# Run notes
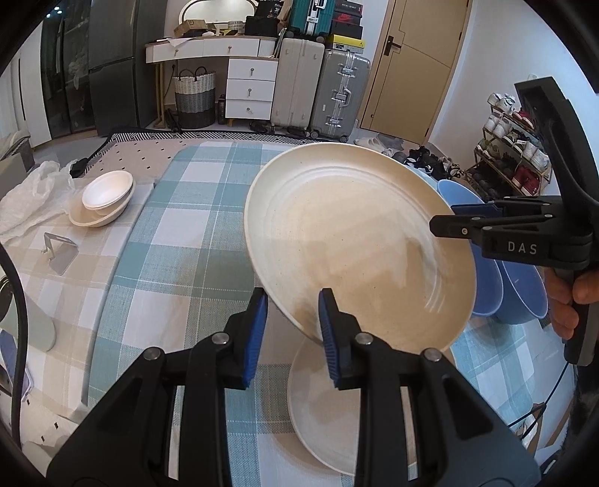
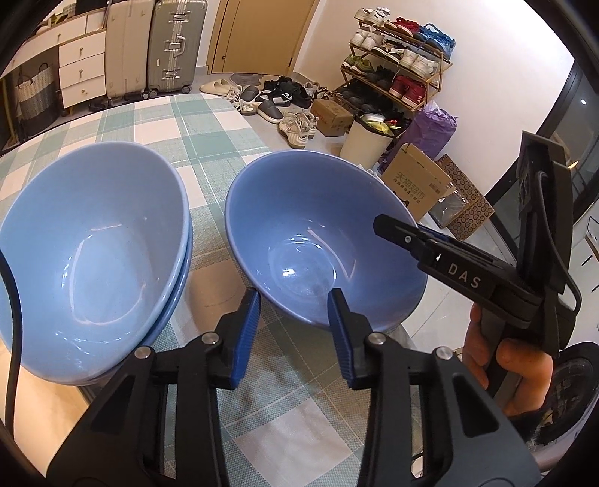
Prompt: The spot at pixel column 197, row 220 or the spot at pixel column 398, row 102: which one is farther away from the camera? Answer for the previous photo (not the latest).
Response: spot at pixel column 398, row 102

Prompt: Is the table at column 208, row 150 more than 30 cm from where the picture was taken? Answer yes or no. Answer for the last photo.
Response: Yes

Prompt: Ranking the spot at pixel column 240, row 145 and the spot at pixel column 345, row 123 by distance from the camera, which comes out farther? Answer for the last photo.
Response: spot at pixel column 345, row 123

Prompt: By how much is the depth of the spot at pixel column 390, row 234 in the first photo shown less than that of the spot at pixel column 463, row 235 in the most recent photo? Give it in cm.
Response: 130

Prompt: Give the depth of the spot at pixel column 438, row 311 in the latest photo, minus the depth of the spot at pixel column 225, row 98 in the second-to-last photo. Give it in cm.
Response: -76

